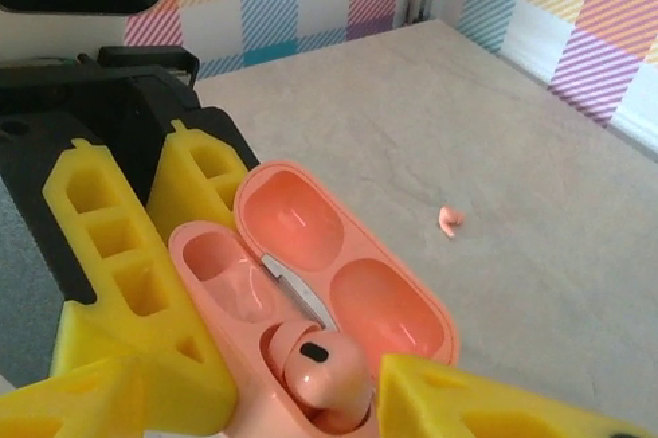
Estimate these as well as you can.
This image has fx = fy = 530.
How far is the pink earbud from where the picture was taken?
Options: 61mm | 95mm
95mm

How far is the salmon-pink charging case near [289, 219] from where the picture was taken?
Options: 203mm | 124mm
124mm

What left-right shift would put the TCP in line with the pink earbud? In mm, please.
Right 11mm.

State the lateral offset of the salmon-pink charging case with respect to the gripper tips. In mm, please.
Right 7mm.

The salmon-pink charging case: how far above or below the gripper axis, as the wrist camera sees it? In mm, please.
Up 10mm.

